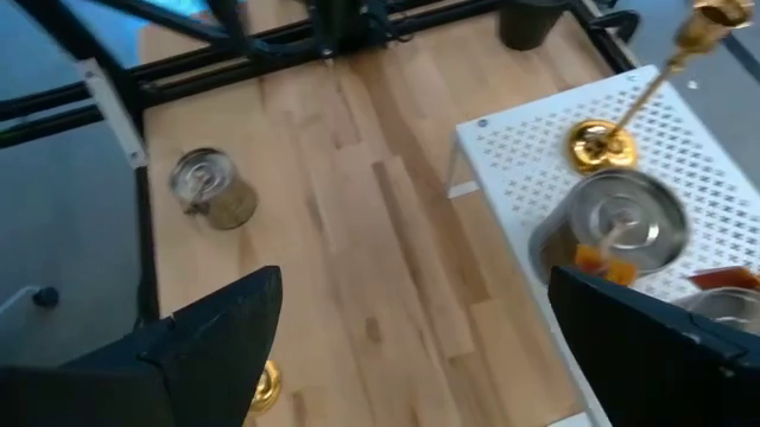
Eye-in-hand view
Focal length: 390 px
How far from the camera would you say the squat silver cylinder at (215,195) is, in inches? 18.0
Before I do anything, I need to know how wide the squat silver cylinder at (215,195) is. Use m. 0.076
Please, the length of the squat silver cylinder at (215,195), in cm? 11.3
